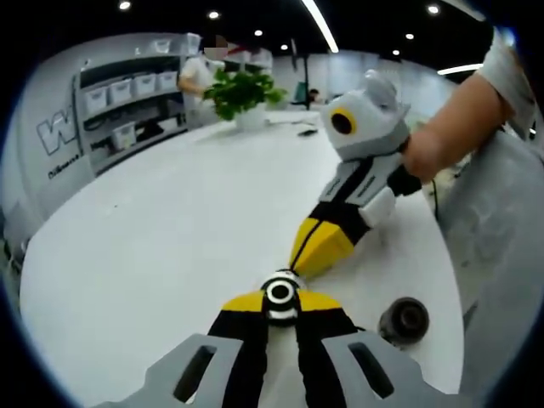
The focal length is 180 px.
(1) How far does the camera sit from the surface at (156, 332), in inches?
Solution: ~4.0 in
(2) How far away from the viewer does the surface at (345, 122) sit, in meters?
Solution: ~0.144 m
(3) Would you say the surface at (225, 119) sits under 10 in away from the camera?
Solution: Nope
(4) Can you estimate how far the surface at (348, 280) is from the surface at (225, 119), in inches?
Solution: ~30.4 in
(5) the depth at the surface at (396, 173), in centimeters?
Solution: ~12.0 cm
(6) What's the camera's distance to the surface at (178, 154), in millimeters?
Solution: ~557 mm
